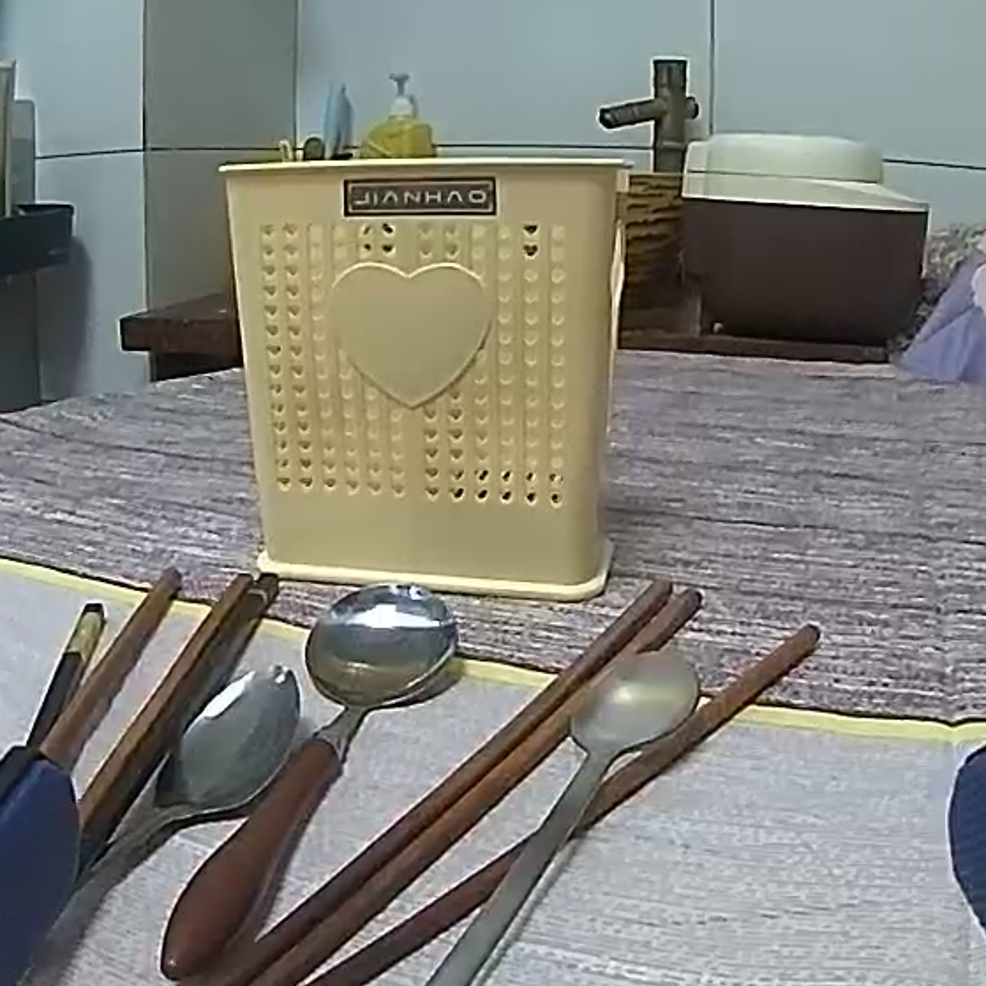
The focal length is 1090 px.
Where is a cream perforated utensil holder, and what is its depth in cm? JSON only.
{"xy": [424, 313], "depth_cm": 36.6}
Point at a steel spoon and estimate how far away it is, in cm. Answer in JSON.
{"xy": [385, 646], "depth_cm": 31.1}
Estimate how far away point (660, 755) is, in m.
0.273
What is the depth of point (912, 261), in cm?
94.2
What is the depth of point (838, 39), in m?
1.312
